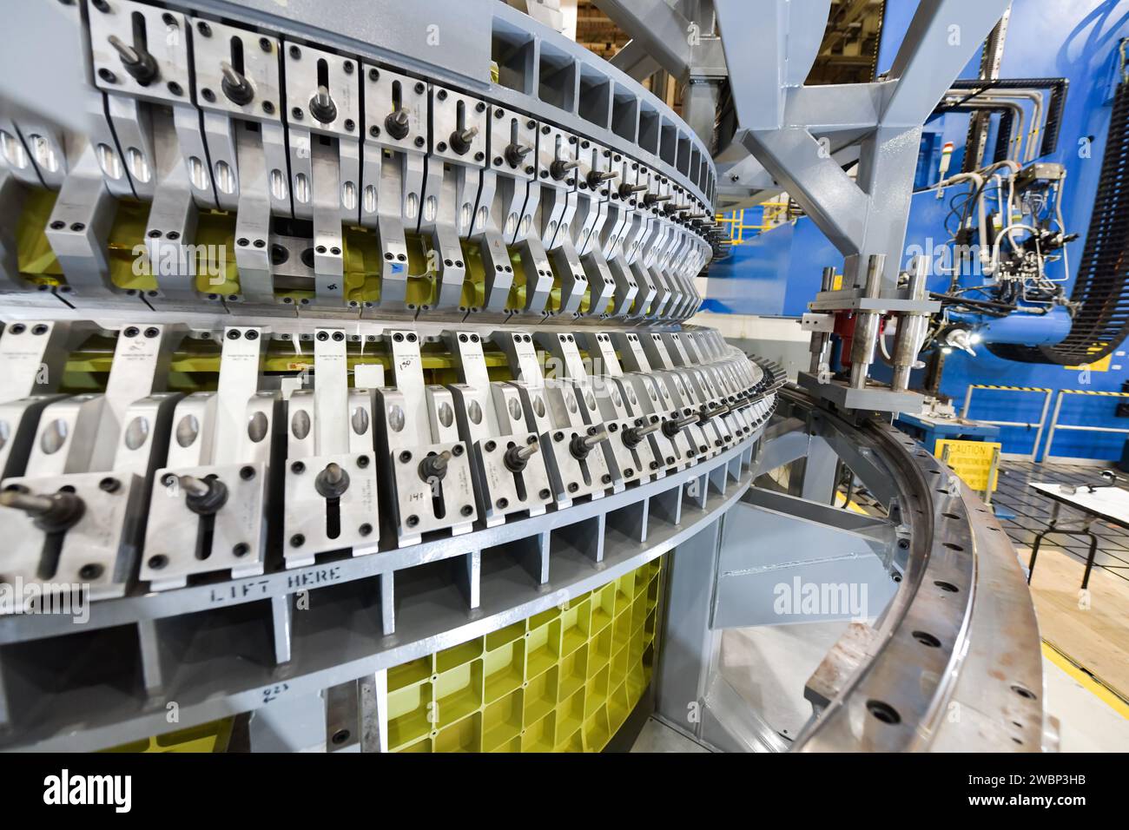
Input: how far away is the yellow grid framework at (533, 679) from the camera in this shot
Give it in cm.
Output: The yellow grid framework at (533, 679) sits about 174.4 cm away.
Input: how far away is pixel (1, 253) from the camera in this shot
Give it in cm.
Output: Pixel (1, 253) sits about 119.1 cm away.
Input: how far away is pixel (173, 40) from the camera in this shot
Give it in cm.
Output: Pixel (173, 40) sits about 122.2 cm away.
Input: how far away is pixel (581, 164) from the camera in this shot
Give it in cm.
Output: Pixel (581, 164) sits about 175.8 cm away.
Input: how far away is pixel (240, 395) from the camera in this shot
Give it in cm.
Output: Pixel (240, 395) sits about 118.0 cm away.
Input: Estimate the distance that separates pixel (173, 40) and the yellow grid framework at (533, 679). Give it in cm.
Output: Looks like 197.0 cm.
